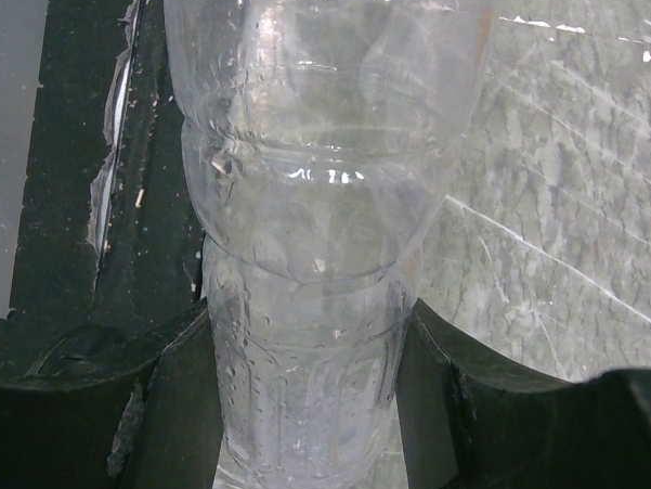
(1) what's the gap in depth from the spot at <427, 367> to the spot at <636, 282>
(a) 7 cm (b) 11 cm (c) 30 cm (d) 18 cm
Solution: (d) 18 cm
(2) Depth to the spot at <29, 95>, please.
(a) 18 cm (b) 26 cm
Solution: (b) 26 cm
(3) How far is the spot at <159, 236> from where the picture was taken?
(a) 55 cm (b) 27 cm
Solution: (b) 27 cm
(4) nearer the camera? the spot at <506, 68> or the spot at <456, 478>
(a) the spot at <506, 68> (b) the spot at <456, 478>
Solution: (b) the spot at <456, 478>
